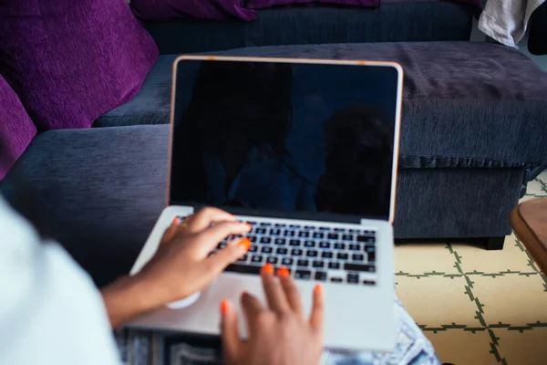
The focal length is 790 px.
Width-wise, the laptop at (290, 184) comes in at 13.2 inches.
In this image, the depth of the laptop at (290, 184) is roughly 41.6 inches.
